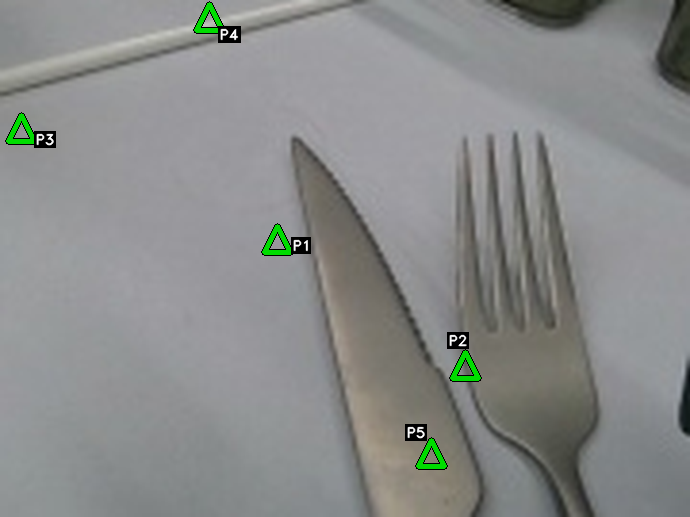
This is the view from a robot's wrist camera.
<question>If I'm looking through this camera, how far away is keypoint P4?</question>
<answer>Looks like 9.7 in.</answer>
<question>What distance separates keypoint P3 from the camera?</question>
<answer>That's 8.5 in.</answer>
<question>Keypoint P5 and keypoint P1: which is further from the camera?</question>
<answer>That would be keypoint P1.</answer>
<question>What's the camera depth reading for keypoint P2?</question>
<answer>Its depth is about 6.7 in.</answer>
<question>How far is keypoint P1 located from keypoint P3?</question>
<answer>3.2 in</answer>
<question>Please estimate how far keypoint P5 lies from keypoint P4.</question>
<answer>Approximately 5.9 in.</answer>
